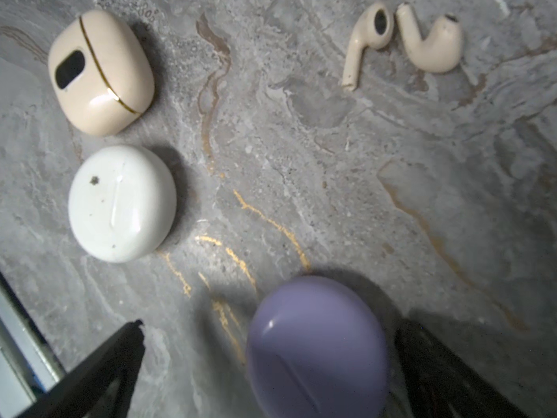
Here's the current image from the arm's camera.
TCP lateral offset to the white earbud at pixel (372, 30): 3.9 centimetres to the right
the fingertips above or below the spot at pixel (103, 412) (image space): above
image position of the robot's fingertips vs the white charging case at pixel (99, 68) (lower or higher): lower
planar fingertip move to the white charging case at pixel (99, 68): 7.3 centimetres to the left, 7.9 centimetres up
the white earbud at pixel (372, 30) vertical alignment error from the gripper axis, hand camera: 9.2 centimetres up
